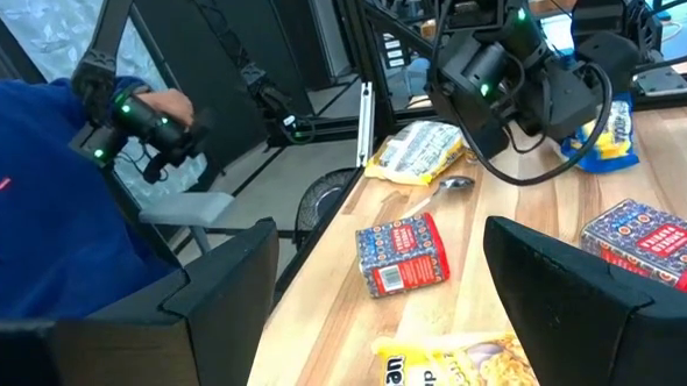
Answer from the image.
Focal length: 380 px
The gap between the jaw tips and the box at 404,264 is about 255 mm.
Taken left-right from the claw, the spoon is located 125 mm to the right.
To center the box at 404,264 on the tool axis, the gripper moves 37 mm to the right and 147 mm down.
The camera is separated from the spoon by 493 mm.
